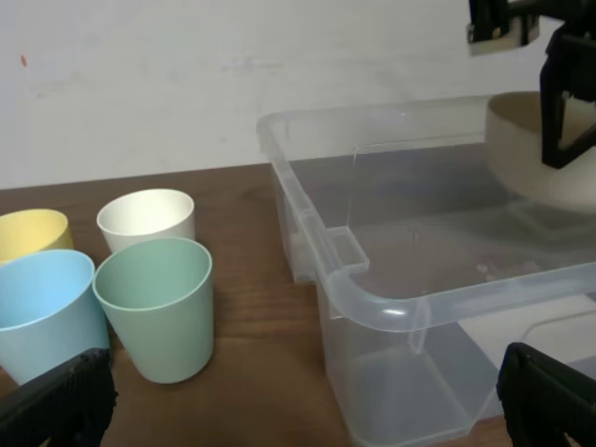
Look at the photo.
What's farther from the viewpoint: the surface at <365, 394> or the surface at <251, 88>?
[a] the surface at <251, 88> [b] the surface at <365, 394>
[a] the surface at <251, 88>
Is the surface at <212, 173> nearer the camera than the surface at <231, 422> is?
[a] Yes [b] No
[b] No
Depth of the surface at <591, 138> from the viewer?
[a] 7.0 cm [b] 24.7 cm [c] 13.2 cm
[b] 24.7 cm
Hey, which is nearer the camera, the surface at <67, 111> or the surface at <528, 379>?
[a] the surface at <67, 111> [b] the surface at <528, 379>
[b] the surface at <528, 379>
